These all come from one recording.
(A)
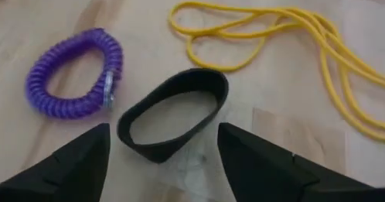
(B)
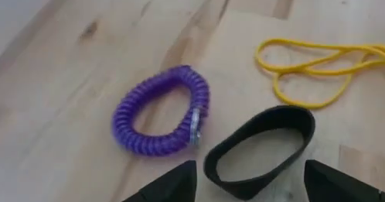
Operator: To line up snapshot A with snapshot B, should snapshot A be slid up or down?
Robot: down
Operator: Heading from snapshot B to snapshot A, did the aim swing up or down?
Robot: down
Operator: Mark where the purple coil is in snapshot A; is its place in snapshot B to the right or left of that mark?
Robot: right
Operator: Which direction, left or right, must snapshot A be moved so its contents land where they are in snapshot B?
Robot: right
